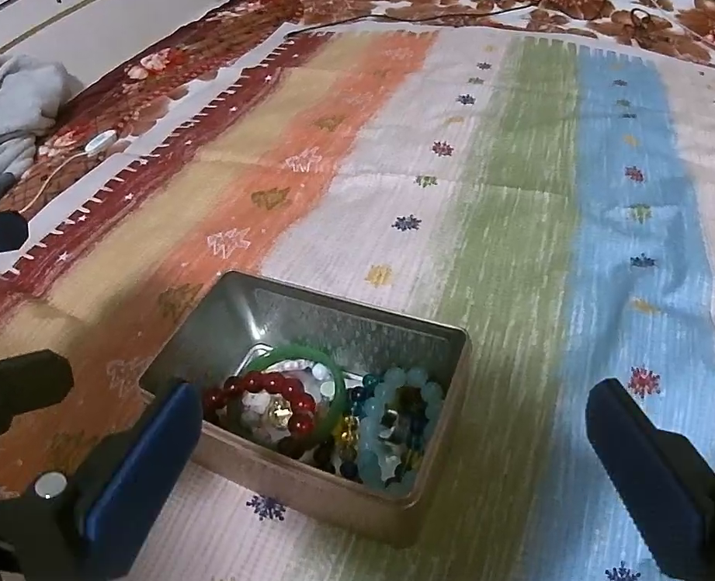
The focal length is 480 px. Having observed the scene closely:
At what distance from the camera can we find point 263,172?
1.501 ft

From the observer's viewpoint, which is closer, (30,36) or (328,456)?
(328,456)

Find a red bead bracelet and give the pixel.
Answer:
(236, 386)

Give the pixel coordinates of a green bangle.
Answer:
[311, 353]

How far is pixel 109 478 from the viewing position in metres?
0.07

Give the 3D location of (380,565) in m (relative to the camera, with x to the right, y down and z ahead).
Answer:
(0.009, 0.135, 0.206)

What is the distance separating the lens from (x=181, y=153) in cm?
51.3

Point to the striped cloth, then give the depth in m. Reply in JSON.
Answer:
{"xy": [669, 231], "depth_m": 0.322}

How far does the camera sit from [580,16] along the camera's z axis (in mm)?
683

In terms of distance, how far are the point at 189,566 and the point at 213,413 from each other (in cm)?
9.3

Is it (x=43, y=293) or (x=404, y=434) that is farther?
(x=43, y=293)

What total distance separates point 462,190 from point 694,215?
0.680 ft

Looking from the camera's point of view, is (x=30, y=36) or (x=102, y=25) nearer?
(x=30, y=36)

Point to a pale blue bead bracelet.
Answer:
(398, 419)

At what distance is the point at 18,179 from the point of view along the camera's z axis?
51.2 cm

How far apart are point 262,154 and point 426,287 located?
0.26 meters

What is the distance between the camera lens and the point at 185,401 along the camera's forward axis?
0.10 metres

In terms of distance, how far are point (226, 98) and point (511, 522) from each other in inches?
23.86

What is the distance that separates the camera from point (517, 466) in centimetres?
23.0

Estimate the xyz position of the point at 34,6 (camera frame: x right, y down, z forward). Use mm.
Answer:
(-641, -520, 637)

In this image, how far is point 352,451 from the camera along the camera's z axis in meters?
0.25
